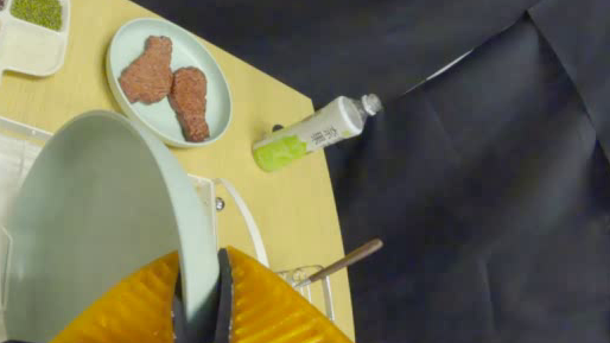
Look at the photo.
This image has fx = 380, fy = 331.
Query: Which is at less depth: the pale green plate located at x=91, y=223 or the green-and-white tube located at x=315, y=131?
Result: The pale green plate is the nearer one.
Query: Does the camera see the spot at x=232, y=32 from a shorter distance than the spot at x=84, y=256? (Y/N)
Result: N
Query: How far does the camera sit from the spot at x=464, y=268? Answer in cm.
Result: Roughly 99.3 centimeters from the viewpoint.
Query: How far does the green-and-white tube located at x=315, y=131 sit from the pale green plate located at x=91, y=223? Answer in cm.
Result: Just about 37.8 centimeters.
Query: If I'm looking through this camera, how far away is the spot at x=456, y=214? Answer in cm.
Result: Approximately 102.1 centimeters.
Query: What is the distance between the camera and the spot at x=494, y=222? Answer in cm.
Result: 96.1 centimeters from the camera.
